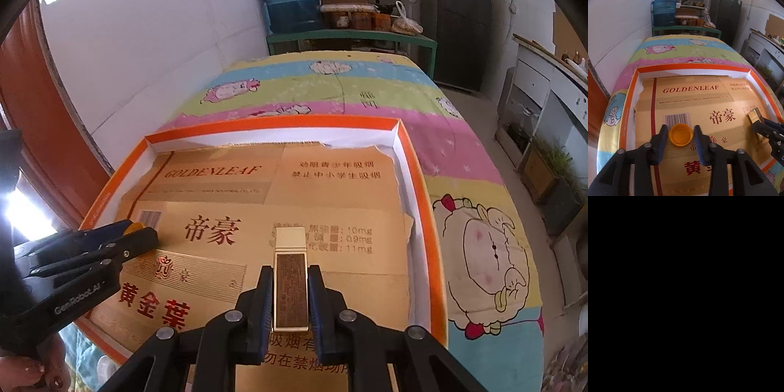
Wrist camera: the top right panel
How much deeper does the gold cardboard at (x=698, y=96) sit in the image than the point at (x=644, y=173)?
Looks like 127mm.
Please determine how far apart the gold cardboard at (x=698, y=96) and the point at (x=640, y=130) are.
Estimated: 111mm.
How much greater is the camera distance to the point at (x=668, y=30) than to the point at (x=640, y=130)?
Something like 1286mm.
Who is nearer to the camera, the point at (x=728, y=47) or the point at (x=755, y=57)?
The point at (x=728, y=47) is in front.
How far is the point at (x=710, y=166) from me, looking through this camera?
About 96mm.
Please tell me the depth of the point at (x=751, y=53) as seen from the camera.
About 1126mm.
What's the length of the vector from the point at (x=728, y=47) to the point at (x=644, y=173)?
Close to 579mm.
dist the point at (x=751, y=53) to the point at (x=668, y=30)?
That's roughly 1522mm.
